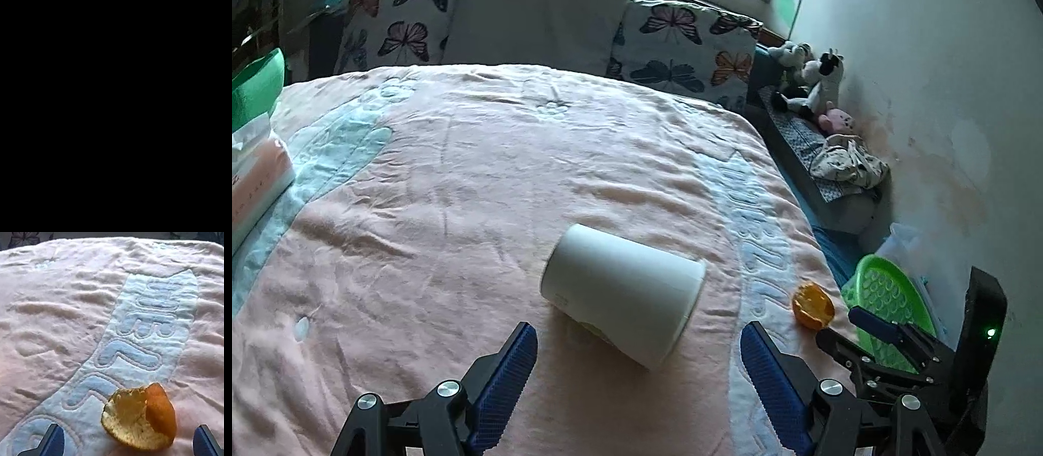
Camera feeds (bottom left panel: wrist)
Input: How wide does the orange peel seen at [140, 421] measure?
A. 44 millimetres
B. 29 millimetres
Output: A.
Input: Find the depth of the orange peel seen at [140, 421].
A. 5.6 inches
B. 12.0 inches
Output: A.
